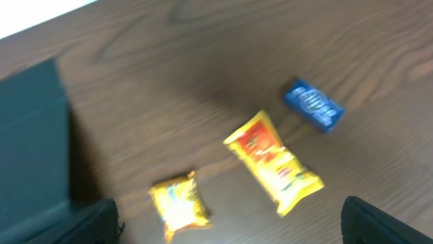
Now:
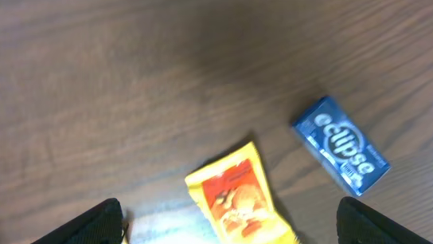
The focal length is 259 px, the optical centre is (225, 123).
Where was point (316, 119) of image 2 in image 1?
[296, 90]
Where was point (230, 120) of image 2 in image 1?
[246, 103]
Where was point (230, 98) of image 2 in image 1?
[244, 91]
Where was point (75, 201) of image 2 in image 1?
[158, 165]
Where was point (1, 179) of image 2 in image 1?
[112, 158]
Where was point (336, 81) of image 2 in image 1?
[304, 73]
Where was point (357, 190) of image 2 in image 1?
[328, 125]
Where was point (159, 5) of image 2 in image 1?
[195, 48]
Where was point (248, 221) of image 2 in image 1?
[268, 153]
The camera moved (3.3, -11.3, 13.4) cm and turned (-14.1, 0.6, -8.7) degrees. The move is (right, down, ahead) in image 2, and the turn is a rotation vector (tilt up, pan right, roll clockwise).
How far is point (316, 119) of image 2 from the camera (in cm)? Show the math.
Same point in image 1: (296, 90)
Lens distortion: small
With the camera's turn undone = (296, 90) rotated by (14.1, -0.6, 8.7) degrees = (307, 34)
Disparity in y = 34 - 119 = -85 px
Pixels from centre = 34 - 123 = -89 px
Depth = (focal length * move down - pixels from centre * move ahead) / disparity = (259 * (-11.3) - (-89) * 13.4) / (-85) = (-2926.7 - (-1192.6)) / (-85) = -1734.1 / (-85) = 20.4 cm
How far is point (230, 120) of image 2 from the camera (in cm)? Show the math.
Same point in image 1: (246, 103)
Lens distortion: small
With the camera's turn undone = (246, 103) rotated by (14.1, -0.6, 8.7) degrees = (252, 40)
Disparity in y = 40 - 120 = -80 px
Pixels from centre = 40 - 123 = -83 px
Depth = (focal length * move down - pixels from centre * move ahead) / disparity = (259 * (-11.3) - (-83) * 13.4) / (-80) = (-2926.7 - (-1112.2)) / (-80) = -1814.5 / (-80) = 22.7 cm
